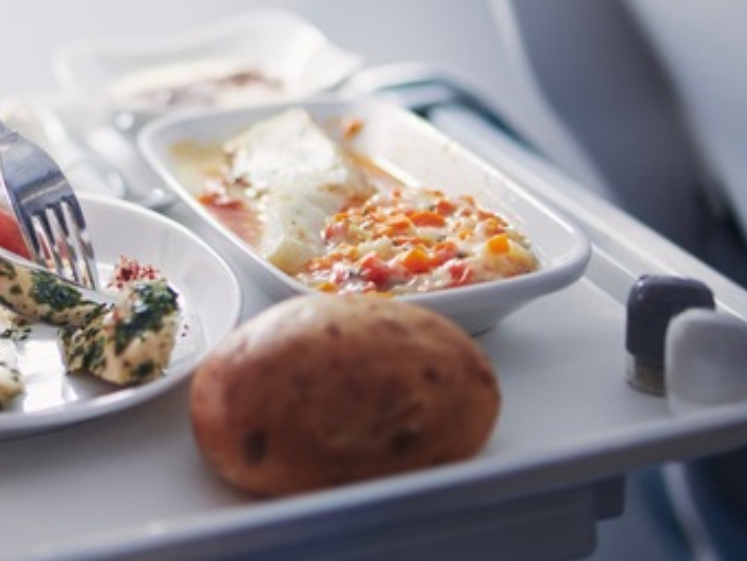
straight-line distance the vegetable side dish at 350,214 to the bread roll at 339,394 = 0.193 m
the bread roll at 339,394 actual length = 0.084 m
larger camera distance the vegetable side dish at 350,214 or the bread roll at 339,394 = the vegetable side dish
